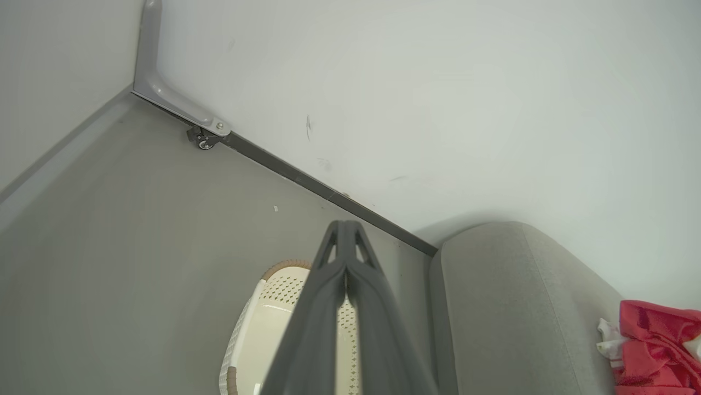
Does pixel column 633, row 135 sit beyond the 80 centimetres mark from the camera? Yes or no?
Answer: no
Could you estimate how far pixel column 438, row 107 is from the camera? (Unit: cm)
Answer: 54.4 centimetres
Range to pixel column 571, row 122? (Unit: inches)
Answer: 20.5 inches
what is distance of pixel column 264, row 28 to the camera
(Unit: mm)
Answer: 480 millimetres
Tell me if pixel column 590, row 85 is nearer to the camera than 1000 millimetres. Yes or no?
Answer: yes
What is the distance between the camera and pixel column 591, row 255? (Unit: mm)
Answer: 793 millimetres
